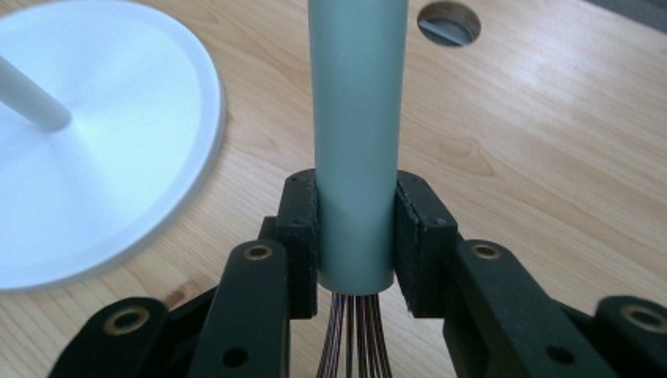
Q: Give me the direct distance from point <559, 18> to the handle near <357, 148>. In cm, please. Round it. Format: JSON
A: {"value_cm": 29}
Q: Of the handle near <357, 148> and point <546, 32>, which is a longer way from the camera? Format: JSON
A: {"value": "point <546, 32>"}
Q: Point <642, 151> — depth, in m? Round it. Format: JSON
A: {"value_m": 0.23}
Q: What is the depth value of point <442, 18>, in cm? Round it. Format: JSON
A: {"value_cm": 27}
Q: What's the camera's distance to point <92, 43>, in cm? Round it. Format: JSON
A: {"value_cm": 24}
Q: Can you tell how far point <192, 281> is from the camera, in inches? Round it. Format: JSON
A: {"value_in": 8}
